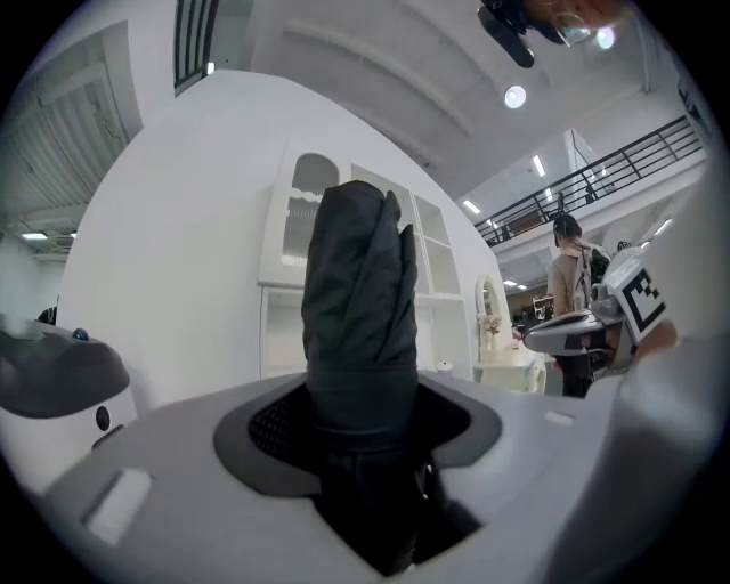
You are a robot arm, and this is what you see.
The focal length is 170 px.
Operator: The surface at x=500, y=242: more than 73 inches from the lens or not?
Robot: Yes
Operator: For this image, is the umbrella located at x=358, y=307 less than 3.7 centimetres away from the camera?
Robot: No
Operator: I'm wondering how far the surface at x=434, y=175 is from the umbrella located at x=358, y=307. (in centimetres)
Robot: approx 629.7 centimetres
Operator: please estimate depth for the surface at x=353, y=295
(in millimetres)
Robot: 85 millimetres or so.
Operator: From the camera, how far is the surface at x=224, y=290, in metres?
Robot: 0.546 metres from the camera.
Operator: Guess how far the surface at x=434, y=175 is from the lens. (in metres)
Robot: Approximately 4.645 metres.
